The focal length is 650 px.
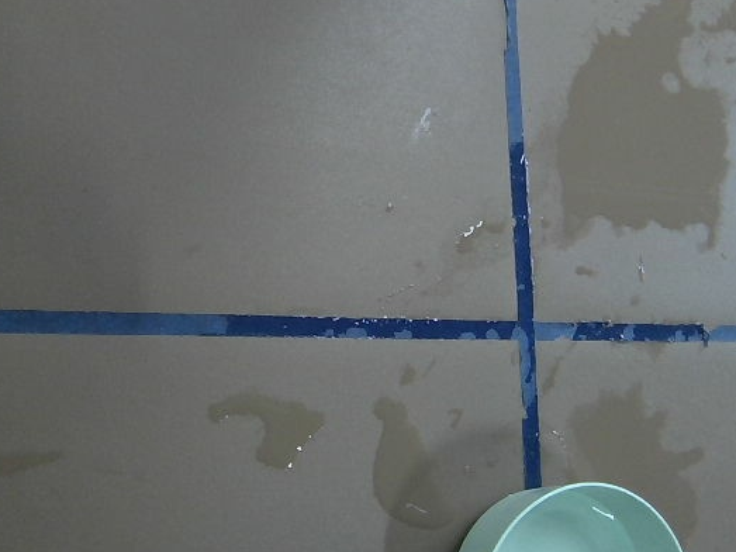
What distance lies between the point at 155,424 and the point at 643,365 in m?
0.269

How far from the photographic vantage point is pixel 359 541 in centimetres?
30.8

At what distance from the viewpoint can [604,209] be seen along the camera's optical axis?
0.384 meters

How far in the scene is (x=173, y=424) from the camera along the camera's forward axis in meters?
0.284

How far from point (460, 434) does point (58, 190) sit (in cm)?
22.2

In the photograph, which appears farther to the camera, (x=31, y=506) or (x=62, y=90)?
(x=62, y=90)

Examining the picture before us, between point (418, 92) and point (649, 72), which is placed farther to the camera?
point (649, 72)

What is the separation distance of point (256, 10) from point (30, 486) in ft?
0.786

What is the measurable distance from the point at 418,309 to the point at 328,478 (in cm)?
9.4

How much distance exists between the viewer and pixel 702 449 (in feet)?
1.273

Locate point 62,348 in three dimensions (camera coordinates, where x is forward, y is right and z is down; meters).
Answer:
(0.271, -0.129, 0.031)

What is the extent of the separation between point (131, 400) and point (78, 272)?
0.060 m

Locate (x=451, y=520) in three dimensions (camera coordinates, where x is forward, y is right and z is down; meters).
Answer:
(0.326, 0.041, 0.121)

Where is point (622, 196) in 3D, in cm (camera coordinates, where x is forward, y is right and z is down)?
(39.0, 14.9, -4.7)

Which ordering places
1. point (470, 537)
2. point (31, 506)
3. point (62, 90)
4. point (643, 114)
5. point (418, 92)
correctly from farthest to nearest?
point (643, 114)
point (418, 92)
point (470, 537)
point (62, 90)
point (31, 506)

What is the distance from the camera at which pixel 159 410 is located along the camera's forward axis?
28.2cm

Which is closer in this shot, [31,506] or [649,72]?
[31,506]

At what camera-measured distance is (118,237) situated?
285mm

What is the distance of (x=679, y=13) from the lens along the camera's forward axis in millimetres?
425

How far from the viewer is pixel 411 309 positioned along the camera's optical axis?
332 mm

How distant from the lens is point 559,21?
38.9 centimetres

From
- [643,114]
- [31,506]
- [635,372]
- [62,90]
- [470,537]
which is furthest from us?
[643,114]

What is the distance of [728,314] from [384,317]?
22.6cm
